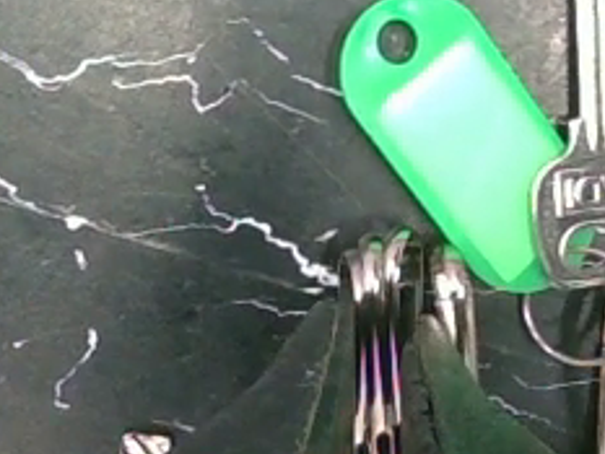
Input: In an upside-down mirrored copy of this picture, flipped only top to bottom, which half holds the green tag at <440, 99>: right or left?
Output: Right.
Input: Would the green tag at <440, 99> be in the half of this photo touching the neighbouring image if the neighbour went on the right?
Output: Yes.
